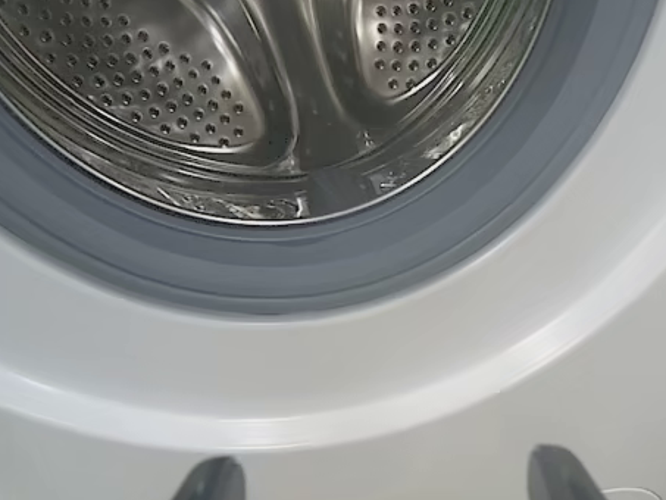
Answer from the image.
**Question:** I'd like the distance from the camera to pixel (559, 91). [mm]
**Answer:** ~338 mm

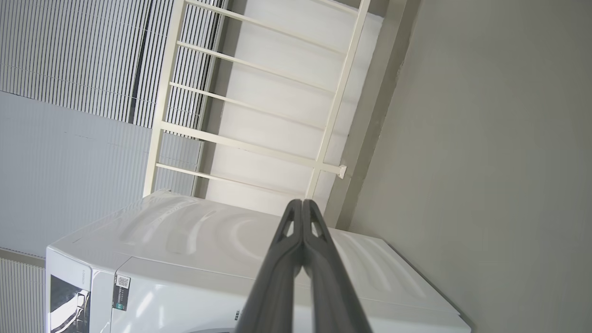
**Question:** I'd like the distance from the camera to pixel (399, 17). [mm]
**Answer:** ~1010 mm

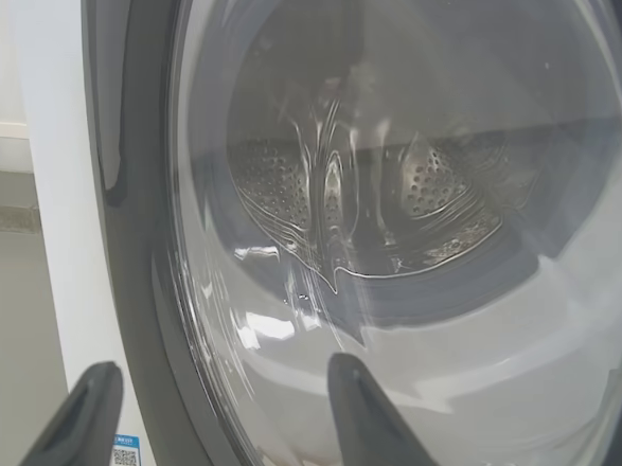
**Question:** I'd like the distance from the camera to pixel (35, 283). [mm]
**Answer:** ~935 mm

